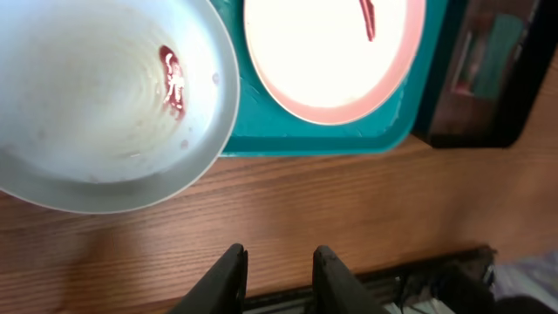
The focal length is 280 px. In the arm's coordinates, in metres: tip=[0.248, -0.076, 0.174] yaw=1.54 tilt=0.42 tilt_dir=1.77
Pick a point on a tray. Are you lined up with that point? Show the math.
Tray: at (272, 133)
Where the gripper would land: (200, 131)
Offset right in the image ≈ 0.071 m
Offset up in the image ≈ -0.014 m
Image right, in the arm's axes = (cos(yaw), sin(yaw)) = (cos(1.54), sin(1.54)) = (0.031, 1.000)
Image up, in the arm's axes = (-sin(yaw), cos(yaw)) = (-1.000, 0.031)
Move = offset right * image right + offset up * image up = 0.071 * (0.031, 1.000) + (-0.014) * (-1.000, 0.031) = (0.016, 0.071) m
New position = tip + move = (0.248, -0.076) + (0.016, 0.071) = (0.264, -0.005) m
Distance to move = sqrt(0.016^2 + 0.071^2) = 0.073 m
Lined up (within 0.02 m)? 0.073 >= 0.02, so no
